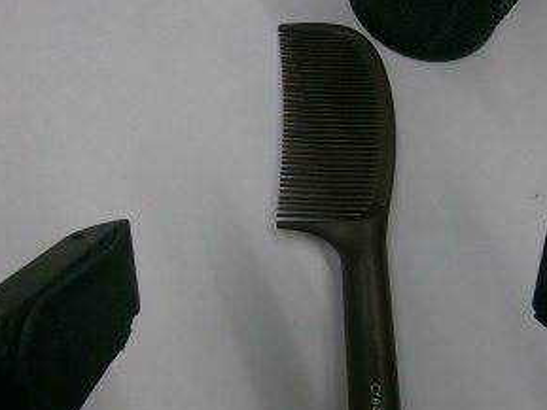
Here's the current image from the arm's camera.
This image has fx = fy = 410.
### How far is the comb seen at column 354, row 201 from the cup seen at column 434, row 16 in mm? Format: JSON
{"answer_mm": 93}

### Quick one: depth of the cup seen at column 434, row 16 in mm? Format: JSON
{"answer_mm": 180}

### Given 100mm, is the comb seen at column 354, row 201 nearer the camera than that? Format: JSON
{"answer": false}

